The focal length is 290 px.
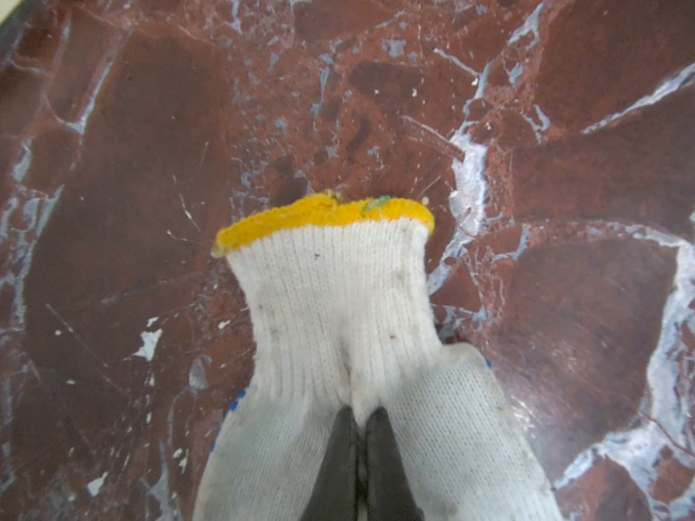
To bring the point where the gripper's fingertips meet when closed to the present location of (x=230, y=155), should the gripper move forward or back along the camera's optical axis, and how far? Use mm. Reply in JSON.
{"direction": "forward", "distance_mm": 23}

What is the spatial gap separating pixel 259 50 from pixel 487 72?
92 mm

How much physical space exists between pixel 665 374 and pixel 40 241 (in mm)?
236

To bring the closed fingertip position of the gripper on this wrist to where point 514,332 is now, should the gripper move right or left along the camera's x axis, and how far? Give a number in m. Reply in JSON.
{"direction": "right", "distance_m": 0.053}

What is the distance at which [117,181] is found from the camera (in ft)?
0.407

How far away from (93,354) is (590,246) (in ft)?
0.615

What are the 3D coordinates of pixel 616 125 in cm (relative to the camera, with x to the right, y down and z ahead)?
(10.0, -4.7, 10.2)

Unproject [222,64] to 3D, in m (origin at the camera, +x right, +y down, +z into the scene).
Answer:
(-0.051, -0.076, 0.123)

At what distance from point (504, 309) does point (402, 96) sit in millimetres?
84

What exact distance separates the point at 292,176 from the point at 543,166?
0.308 ft

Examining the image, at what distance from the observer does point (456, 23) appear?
0.114 metres

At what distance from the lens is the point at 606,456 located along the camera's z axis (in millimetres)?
91

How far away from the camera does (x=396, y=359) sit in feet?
0.308

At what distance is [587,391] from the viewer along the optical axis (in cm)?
9.4

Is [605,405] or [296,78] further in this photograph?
[296,78]

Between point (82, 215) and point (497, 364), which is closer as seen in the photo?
point (497, 364)

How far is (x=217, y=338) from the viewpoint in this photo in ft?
0.368

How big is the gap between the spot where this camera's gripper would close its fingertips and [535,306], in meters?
0.070

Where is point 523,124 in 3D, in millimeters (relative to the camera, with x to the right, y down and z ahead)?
(67, -48, 106)

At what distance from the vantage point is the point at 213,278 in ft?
0.376

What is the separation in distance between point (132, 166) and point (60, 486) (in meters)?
0.115

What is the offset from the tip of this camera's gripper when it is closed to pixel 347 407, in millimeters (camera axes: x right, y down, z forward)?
(-5, -6, -1)

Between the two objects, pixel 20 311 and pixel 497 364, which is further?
pixel 20 311

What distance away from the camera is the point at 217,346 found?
0.112 m

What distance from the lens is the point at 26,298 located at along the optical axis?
0.123 meters
